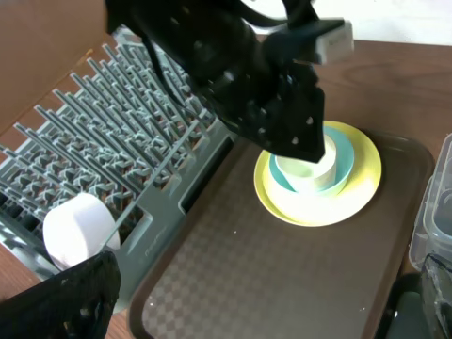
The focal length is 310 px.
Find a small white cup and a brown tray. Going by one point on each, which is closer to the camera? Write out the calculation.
Small white cup: pixel (311, 177), depth ≈ 36.0 cm
Brown tray: pixel (254, 278), depth ≈ 39.7 cm
Compare the depths: 36.0 < 39.7
Answer: small white cup
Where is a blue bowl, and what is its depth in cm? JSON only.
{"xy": [345, 160], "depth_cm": 40.4}
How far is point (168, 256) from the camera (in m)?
0.444
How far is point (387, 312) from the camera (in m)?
0.334
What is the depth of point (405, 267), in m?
0.355
